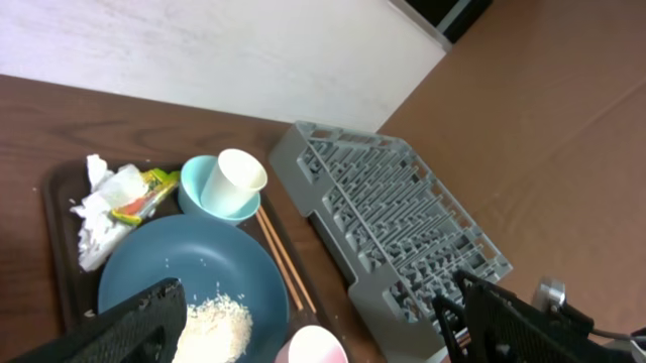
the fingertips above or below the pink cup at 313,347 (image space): above
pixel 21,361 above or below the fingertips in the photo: below
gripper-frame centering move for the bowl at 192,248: left: 16.9 cm and down: 18.5 cm
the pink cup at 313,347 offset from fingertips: left: 1.3 cm, down: 24.7 cm and forward: 17.1 cm
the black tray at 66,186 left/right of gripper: left
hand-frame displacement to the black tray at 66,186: left: 30.4 cm, down: 9.9 cm and forward: 26.8 cm
